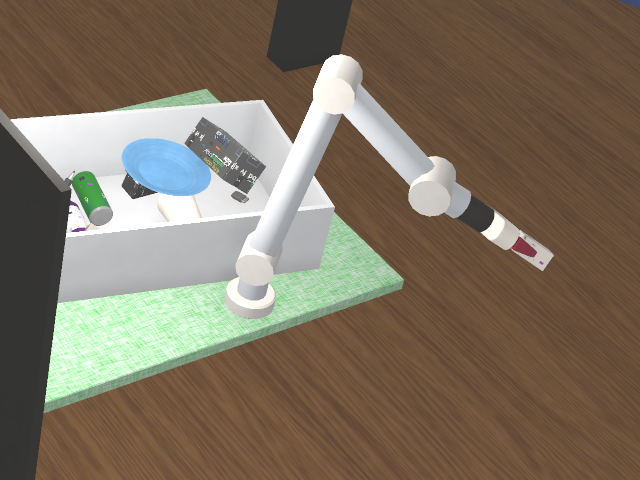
nearer the camera? point (136, 97) or the plate at (166, 167)
=> The nearer one is the plate at (166, 167).
How far is point (138, 202) located from the box at (225, 155)?
=> Just about 0.27 meters.
Under 3 meters from the camera, point (632, 463)? True or false?
=> False.
Of the two, point (503, 193) and the can at (92, 198), which is closest to the camera?
=> Should be the can at (92, 198).
What's the camera-distance offset of point (238, 399) beyond the box at (225, 155)?
=> Roughly 1.00 meters.
Tell me the distance between the plate at (166, 167) and the can at (92, 198).
=> I'd say 0.17 meters.
